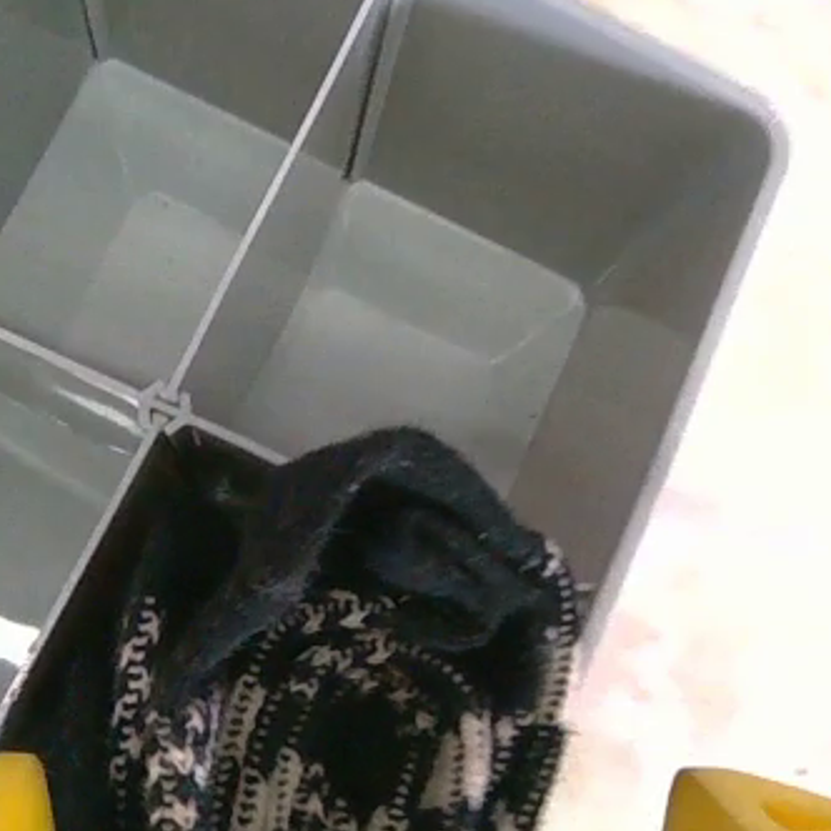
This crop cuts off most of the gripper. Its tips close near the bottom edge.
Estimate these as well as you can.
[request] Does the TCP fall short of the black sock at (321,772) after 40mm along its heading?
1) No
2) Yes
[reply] 1
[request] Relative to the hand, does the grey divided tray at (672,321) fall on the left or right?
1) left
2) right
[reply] 2
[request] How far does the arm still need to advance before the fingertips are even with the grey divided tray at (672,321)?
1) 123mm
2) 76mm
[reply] 2
